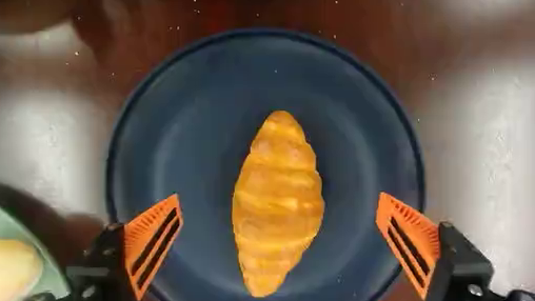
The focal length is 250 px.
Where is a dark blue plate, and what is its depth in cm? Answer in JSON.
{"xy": [187, 124], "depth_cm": 20.6}
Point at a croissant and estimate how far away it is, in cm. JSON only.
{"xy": [279, 205], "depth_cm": 16.6}
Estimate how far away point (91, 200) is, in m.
0.224
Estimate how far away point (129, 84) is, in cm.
20.9
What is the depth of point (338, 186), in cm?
20.7
